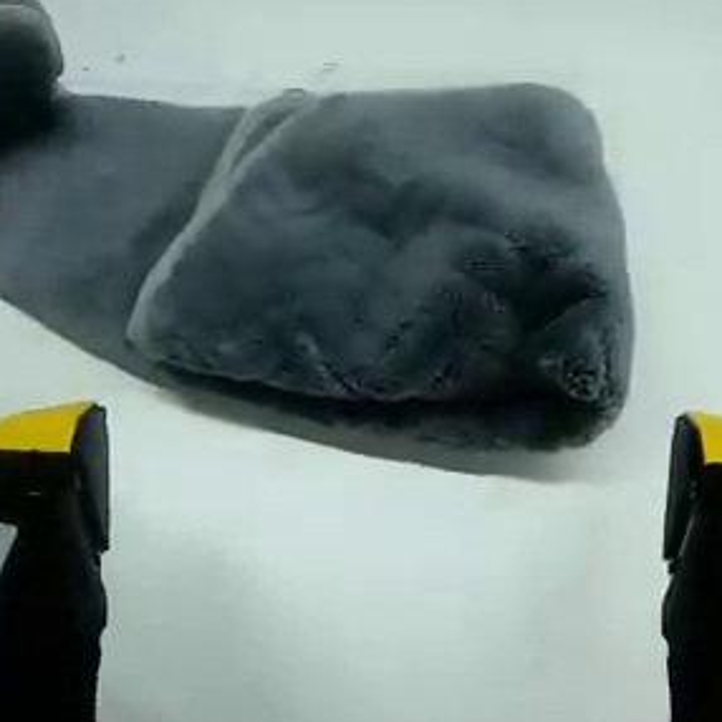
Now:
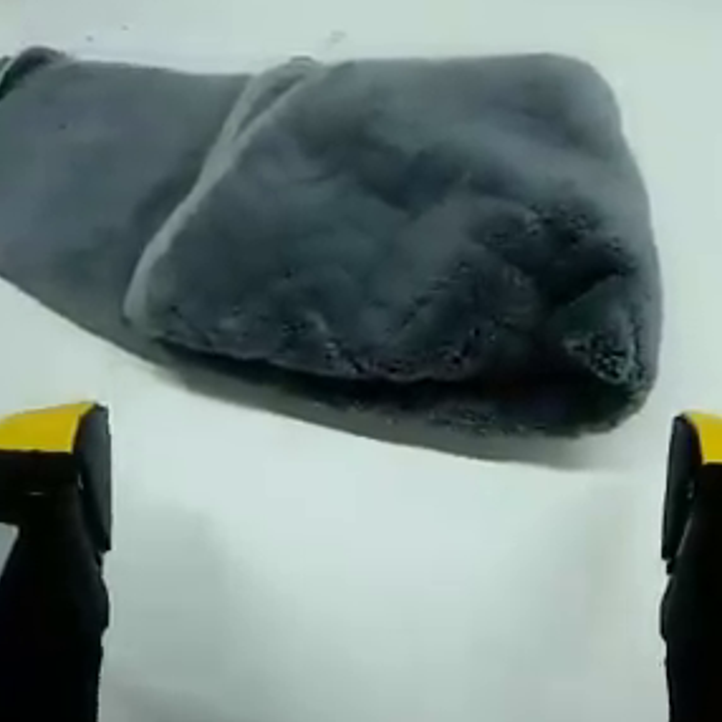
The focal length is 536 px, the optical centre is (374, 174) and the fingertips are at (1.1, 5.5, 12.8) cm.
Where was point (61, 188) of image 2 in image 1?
[64, 217]
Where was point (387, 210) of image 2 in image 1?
[374, 239]
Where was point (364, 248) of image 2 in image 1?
[353, 276]
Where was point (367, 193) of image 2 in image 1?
[356, 222]
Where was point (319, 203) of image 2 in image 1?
[310, 233]
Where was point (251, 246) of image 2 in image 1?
[246, 274]
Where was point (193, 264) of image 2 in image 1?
[192, 291]
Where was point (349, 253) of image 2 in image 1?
[339, 281]
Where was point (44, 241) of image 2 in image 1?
[49, 267]
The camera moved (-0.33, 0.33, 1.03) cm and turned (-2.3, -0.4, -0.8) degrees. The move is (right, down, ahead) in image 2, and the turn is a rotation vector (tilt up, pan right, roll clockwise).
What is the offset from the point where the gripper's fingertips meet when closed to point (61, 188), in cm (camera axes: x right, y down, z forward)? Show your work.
Match in image 1: (64, 217)
Lens distortion: too large to triangulate
Estimated depth ≈ 23.7 cm
Right of the camera ≈ -15.7 cm
Down from the camera ≈ 0.7 cm
Offset = (right, down, depth) - fingertips = (-15.7, 0.7, 23.7) - (1.1, 5.5, 12.8) = (-16.8, -4.8, 10.9) cm
Is that point where the fingertips would close? no
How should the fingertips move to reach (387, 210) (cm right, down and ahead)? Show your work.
Match in image 1: (374, 239)
Lens distortion: small
With the camera's turn undone = (374, 239) rotated by (2.3, 0.4, 0.8) degrees = (377, 217)
Disparity in x = 377 - 387 = -10 px
Pixels from centre = 377 - 374 = 3 px
Depth = (focal length × move right - pixels from centre × move ahead) / disparity = (536 × (-0.33) - 3 × 1.03) / (-10) = (-176.88 - 3.09) / (-10) = -179.97 / (-10) = 18.0 cm
Right of the camera = (x - centre x) × depth / focal length = (387 - 374) × 18.0 / 536 = 0.4 cm
Down from the camera = (y - centre y) × depth / focal length = (210 - 174) × 18.0 / 536 = 1.2 cm
Offset = (right, down, depth) - fingertips = (0.4, 1.2, 18.0) - (1.1, 5.5, 12.8) = (-0.7, -4.3, 5.2) cm
Is that point where the fingertips would close? no
